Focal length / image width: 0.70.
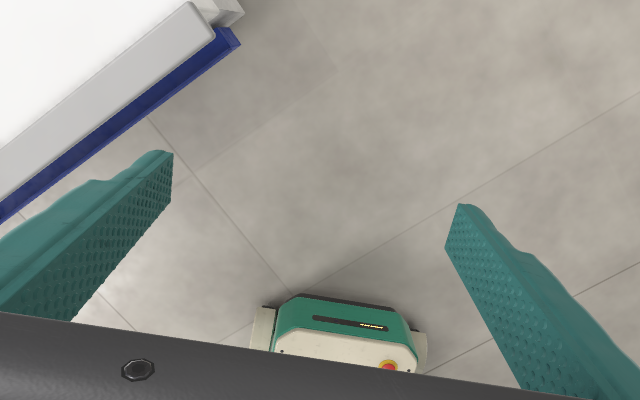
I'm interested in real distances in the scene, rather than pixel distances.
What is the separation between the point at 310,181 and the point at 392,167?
21.3cm

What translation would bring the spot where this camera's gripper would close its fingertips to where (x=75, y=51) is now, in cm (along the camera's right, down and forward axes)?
(-11.8, -7.4, 1.5)

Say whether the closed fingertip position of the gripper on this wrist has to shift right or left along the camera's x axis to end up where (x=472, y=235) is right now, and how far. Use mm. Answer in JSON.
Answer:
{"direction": "right", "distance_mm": 65}

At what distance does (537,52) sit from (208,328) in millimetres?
1138

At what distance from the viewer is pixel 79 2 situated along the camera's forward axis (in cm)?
21.6

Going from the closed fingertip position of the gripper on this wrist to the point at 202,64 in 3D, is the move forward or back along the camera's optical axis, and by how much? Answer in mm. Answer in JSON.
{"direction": "forward", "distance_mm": 593}

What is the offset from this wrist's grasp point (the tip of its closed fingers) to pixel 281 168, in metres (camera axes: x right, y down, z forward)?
(-0.096, -0.082, 0.954)

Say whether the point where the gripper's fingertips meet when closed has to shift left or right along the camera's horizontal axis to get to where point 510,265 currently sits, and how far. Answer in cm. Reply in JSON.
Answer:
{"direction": "right", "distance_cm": 6.7}

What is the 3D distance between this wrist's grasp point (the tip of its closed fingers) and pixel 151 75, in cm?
10.3

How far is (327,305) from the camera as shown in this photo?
1.190 m

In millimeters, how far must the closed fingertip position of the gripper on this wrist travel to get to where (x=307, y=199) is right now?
985

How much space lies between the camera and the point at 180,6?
0.701 feet

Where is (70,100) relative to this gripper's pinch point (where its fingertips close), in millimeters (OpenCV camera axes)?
(-122, -51, 20)

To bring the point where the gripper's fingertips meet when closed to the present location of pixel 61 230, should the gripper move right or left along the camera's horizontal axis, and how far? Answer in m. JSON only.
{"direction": "left", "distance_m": 0.066}

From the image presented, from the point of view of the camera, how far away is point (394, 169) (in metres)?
1.165

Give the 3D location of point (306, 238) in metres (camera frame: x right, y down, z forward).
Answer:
(-0.037, 0.104, 1.233)

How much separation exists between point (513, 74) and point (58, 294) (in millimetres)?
1149

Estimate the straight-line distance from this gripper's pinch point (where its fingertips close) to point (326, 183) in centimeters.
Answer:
97.0

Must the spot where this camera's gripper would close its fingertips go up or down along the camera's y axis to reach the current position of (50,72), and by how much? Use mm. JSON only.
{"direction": "up", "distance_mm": 65}

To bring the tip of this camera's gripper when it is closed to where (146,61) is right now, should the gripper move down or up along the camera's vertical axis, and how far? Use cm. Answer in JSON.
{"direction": "up", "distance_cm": 6.8}
